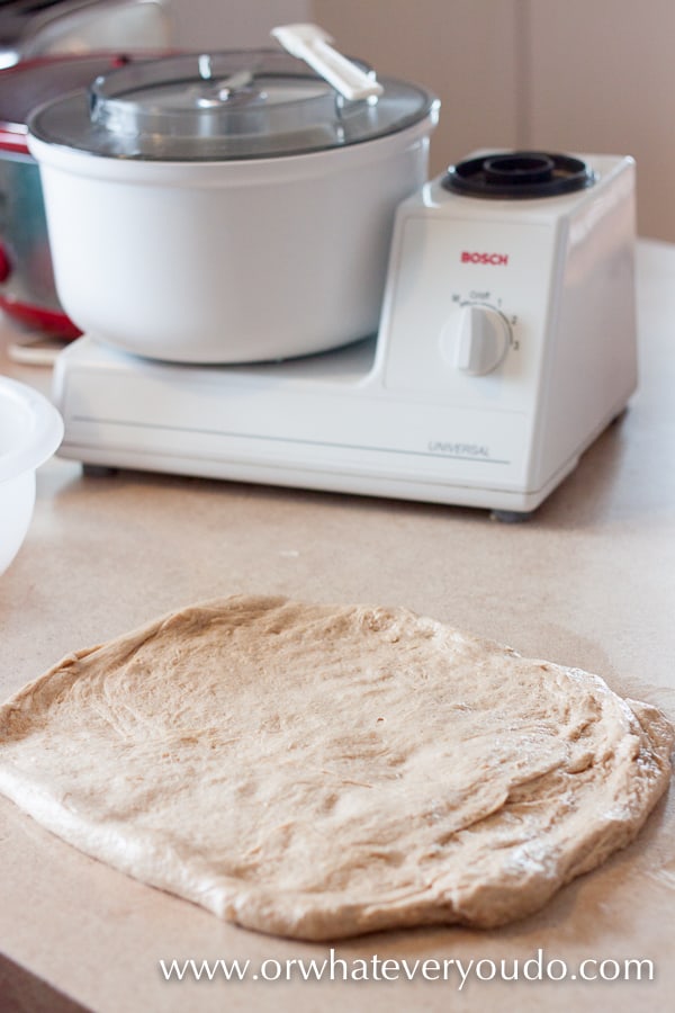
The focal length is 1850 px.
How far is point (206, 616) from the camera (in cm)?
104.1
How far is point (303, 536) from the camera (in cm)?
117.4
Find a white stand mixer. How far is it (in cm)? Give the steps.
Pixel: (428, 369)
Edge pixels: (63, 455), (630, 279)
Size in the image = sqrt((630 - 63)^2 + (455 - 279)^2) = 594 px
Actual size: about 37.6 cm
Distance from the camera = focal length * actual size / size in the image = 1850 * 37.6 / 594 = 117.1 cm
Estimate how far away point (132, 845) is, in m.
0.882
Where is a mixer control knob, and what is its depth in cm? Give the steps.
Pixel: (478, 340)
Edge pixels: (468, 374), (489, 306)
Size in the image = sqrt((489 - 468)^2 + (374 - 306)^2) = 71 px
Actual size: about 4.4 cm
Distance from the camera = focal length * actual size / size in the image = 1850 * 4.4 / 71 = 114.6 cm
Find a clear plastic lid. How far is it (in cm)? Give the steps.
Pixel: (222, 110)
Edge pixels: (33, 117), (434, 104)
Size in the image = sqrt((434 - 33)^2 + (117 - 104)^2) = 401 px
Actual size: about 25.6 cm
Distance from the camera = focal length * actual size / size in the image = 1850 * 25.6 / 401 = 118.1 cm
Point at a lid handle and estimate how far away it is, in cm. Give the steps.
Pixel: (326, 60)
Edge pixels: (280, 26), (377, 95)
Size in the image = sqrt((377 - 280)^2 + (95 - 26)^2) = 119 px
Actual size: about 7.6 cm
Distance from the camera = focal length * actual size / size in the image = 1850 * 7.6 / 119 = 118.2 cm
